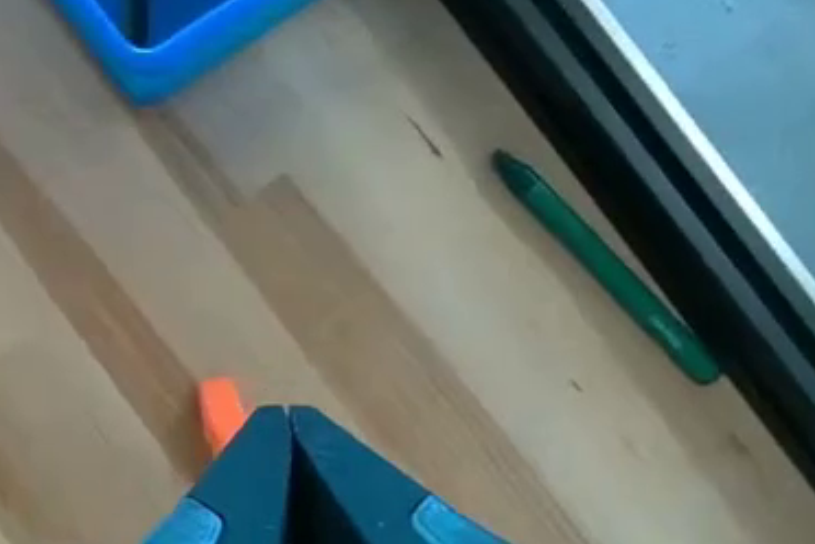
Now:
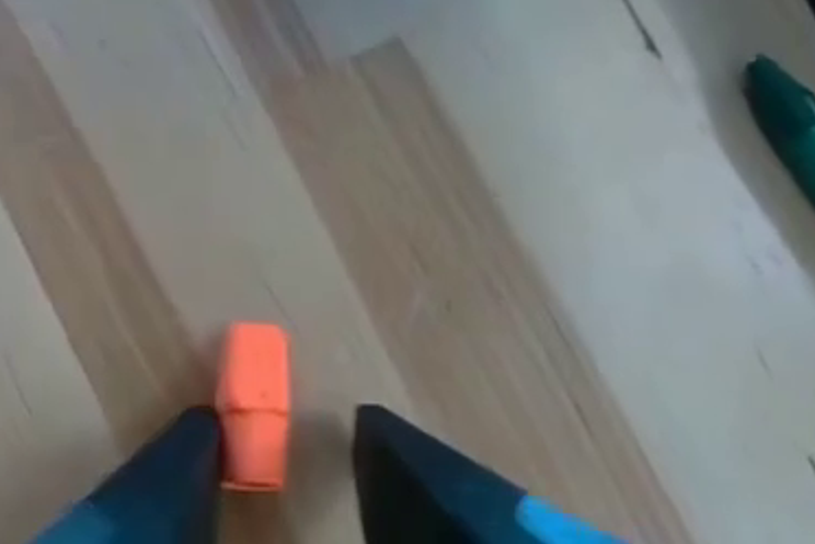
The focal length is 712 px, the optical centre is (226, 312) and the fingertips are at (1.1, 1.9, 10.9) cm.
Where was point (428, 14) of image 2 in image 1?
[299, 156]
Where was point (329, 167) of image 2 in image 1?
[258, 261]
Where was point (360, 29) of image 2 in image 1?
[260, 173]
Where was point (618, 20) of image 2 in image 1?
[413, 139]
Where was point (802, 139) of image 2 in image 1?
[530, 193]
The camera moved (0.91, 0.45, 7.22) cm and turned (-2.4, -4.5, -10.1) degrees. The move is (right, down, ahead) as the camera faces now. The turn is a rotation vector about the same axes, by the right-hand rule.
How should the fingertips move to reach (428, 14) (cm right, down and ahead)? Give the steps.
Same point in image 1: (299, 156)
Lens distortion: small
Corrected for the turn = (299, 156) rotated by (2.4, 4.5, 10.1) degrees = (386, 143)
Shift in y = 143 − 14 = 129 px
Pixels from centre = 143 − 312 = -169 px
Depth = (focal length × move down − pixels from centre × move ahead) ÷ shift = (712 × 0.45 − (-169) × 7.22) ÷ 129 = (320.4 − (-1220.18)) ÷ 129 = 1540.58 ÷ 129 = 11.9 cm
Right of the camera = (x − centre x) × depth ÷ focal length = (428 − 226) × 11.9 ÷ 712 = 3.4 cm
Down from the camera = (y − centre y) × depth ÷ focal length = (14 − 312) × 11.9 ÷ 712 = -5.0 cm
Offset = (right, down, depth) − fingertips = (3.4, -5.0, 11.9) − (1.1, 1.9, 10.9) = (2.3, -6.9, 1.0) cm
Between the fingers? no
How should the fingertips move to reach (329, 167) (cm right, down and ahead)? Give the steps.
Same point in image 1: (258, 261)
Lens distortion: small
Corrected for the turn = (258, 261) rotated by (2.4, 4.5, 10.1) degrees = (326, 242)
Shift in y = 242 − 167 = 75 px
Pixels from centre = 242 − 312 = -70 px
Depth = (focal length × move down − pixels from centre × move ahead) ÷ shift = (712 × 0.45 − (-70) × 7.22) ÷ 75 = (320.4 − (-505.4)) ÷ 75 = 825.8 ÷ 75 = 11.0 cm
Right of the camera = (x − centre x) × depth ÷ focal length = (329 − 226) × 11.0 ÷ 712 = 1.6 cm
Down from the camera = (y − centre y) × depth ÷ focal length = (167 − 312) × 11.0 ÷ 712 = -2.2 cm
Offset = (right, down, depth) − fingertips = (1.6, -2.2, 11.0) − (1.1, 1.9, 10.9) = (0.5, -4.1, 0.1) cm
Between the fingers? no
